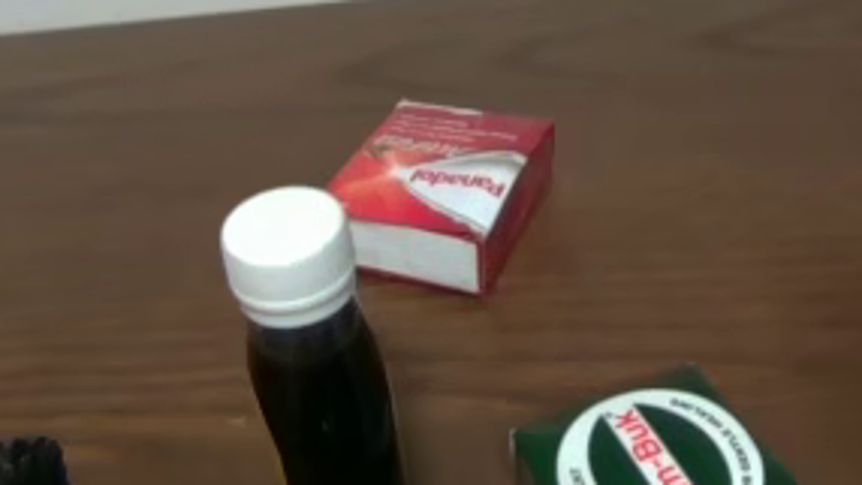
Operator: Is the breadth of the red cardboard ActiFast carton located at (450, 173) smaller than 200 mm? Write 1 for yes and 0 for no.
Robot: 1
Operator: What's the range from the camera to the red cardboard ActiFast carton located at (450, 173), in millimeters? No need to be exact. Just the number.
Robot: 379
